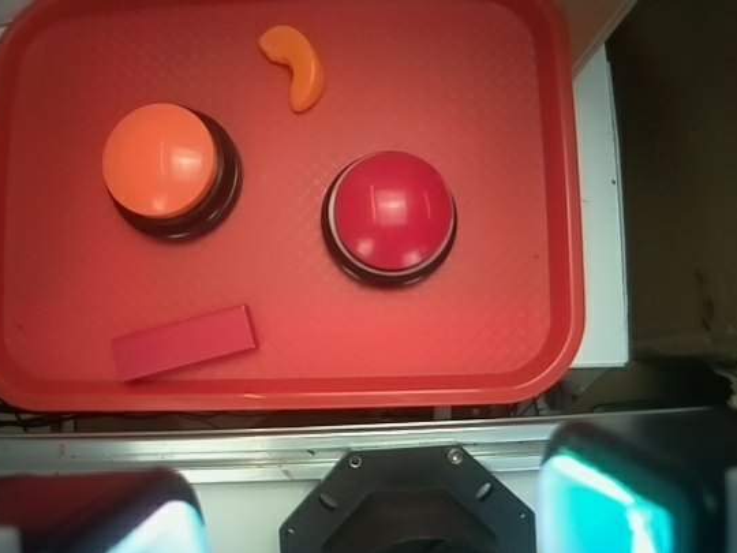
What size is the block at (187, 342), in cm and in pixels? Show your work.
Physical size ~ 9.0 cm
Edge pixels: (115, 361), (251, 326)
Size in pixels = sqrt((251 - 115)**2 + (361 - 326)**2) = 140 px
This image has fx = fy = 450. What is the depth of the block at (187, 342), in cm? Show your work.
Depth = focal length * physical size / size in pixels = 450 * 9.0 / 140 = 28.9 cm
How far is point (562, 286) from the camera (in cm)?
28.8
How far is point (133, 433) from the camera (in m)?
0.282
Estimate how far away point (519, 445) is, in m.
0.281
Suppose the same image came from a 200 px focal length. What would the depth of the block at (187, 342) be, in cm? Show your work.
Depth = focal length * physical size / size in pixels = 200 * 9.0 / 140 = 12.9 cm
